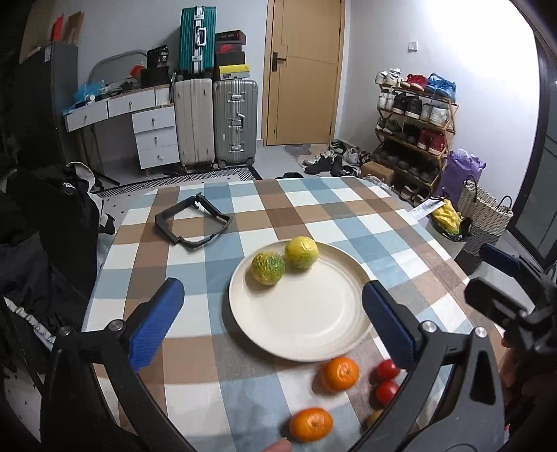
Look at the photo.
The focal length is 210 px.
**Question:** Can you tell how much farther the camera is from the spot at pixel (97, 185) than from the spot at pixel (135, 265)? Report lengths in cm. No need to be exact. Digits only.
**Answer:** 132

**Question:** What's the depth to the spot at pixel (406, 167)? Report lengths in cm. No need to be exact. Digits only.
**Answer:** 162

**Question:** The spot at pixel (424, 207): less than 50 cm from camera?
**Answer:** nope

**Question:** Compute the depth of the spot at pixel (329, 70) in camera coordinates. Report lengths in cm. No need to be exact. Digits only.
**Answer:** 223

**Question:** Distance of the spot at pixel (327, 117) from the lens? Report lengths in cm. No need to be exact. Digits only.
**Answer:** 263

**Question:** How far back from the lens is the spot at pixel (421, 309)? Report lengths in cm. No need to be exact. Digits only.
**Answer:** 30

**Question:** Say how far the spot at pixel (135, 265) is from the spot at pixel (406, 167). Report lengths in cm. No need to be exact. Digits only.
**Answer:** 201

